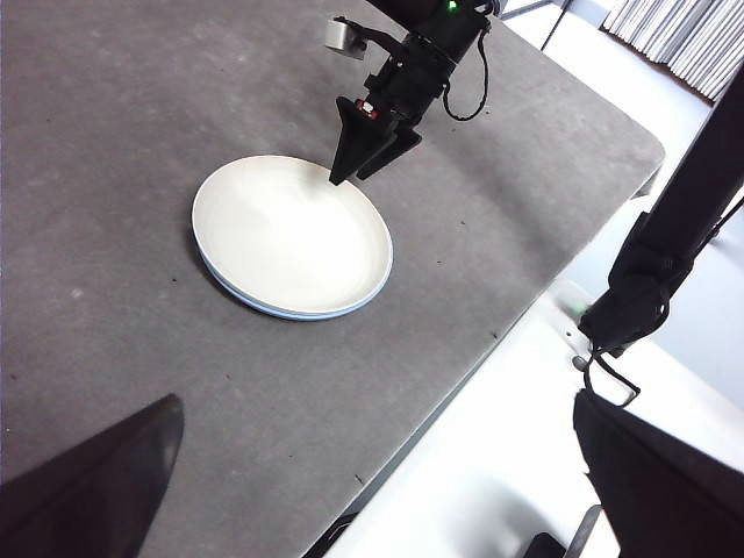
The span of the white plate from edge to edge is 0.206 m.
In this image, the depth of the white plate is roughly 0.554 m.
